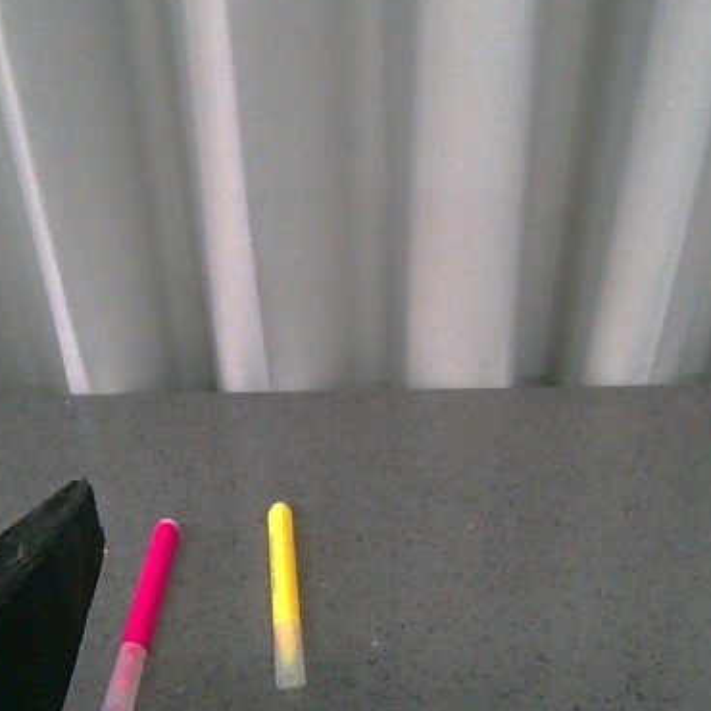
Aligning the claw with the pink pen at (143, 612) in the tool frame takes 12 centimeters left and 29 centimeters down.
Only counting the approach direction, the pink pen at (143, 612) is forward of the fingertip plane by 22 centimeters.
